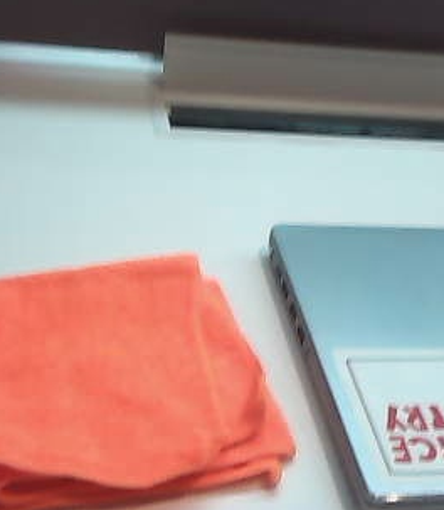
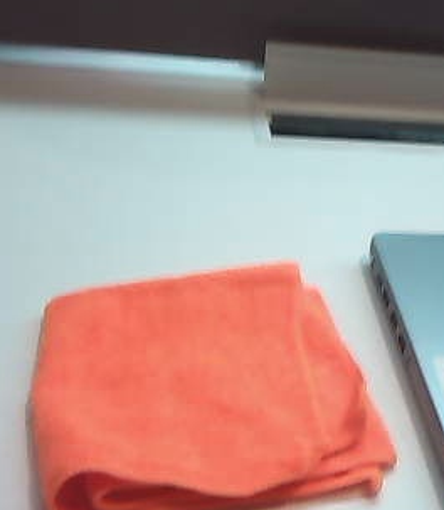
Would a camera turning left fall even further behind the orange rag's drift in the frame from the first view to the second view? yes
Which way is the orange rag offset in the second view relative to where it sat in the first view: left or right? right
